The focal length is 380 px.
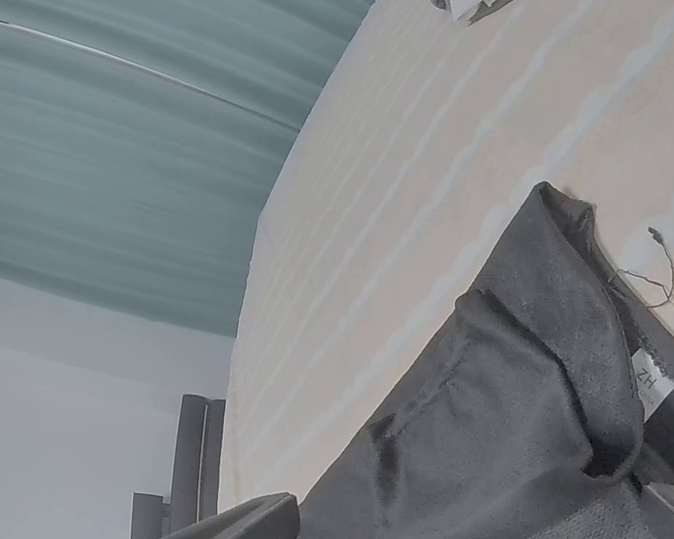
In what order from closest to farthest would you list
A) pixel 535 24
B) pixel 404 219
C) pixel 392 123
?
pixel 535 24 < pixel 404 219 < pixel 392 123

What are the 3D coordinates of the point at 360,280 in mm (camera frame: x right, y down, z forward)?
(22, 10, 361)

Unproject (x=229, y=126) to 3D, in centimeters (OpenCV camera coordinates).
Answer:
(-48.1, -60.7, 164.4)

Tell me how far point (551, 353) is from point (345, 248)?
31.4 cm

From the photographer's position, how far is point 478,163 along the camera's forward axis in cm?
23.3

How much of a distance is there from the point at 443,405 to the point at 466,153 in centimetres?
17.2

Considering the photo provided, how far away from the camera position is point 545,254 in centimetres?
14.1

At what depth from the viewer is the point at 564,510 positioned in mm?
96

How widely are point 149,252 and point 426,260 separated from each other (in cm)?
218.0

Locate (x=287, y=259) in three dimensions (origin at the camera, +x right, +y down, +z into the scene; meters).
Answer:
(-0.095, -0.019, 0.745)

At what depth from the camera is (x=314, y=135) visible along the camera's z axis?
0.990 meters

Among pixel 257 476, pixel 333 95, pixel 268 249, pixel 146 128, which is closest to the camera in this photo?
pixel 257 476

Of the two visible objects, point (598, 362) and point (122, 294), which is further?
point (122, 294)

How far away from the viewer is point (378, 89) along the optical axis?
1.782 feet

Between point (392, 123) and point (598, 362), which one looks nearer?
point (598, 362)

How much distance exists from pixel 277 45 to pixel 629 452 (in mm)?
1638

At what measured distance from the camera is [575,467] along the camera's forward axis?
0.313ft

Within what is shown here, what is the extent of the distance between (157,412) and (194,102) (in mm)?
1761

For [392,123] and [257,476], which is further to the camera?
[257,476]

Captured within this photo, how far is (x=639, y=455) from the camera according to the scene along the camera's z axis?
0.269 feet

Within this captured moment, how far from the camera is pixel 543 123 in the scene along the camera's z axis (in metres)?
0.184

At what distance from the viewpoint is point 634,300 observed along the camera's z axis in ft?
0.353
